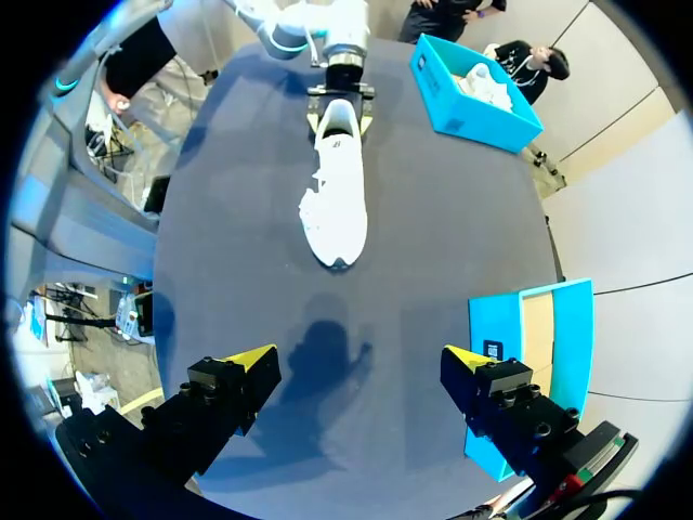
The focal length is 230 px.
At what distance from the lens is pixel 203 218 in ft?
1.201

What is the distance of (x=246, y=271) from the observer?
36.3 centimetres

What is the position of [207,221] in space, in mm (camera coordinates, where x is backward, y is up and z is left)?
(-367, 88, 300)

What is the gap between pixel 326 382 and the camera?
1.144 ft

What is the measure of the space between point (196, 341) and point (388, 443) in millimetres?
408

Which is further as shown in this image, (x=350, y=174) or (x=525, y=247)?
(x=525, y=247)

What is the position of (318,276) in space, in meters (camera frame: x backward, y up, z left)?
(-0.380, -0.017, 0.071)

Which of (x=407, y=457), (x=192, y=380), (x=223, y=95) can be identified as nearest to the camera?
(x=192, y=380)

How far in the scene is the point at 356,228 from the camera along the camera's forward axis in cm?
34.6

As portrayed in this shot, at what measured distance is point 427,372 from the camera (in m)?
0.375

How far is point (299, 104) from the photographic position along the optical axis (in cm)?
44.4

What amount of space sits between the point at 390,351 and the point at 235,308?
0.279 m

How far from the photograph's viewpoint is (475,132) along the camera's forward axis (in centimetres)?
46.1

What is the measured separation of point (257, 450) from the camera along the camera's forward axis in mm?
299

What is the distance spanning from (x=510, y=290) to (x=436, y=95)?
19.80 inches

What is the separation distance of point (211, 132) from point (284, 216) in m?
0.332

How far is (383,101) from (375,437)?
761 mm

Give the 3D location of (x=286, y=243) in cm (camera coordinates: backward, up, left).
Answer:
(-38.2, 4.1, 13.0)

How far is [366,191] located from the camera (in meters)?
0.421

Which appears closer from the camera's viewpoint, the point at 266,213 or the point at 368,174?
the point at 266,213

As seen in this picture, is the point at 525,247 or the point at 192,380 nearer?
the point at 192,380

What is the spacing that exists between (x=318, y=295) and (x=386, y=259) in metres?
0.132

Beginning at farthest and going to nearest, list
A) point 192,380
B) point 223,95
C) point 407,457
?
point 223,95 > point 407,457 > point 192,380
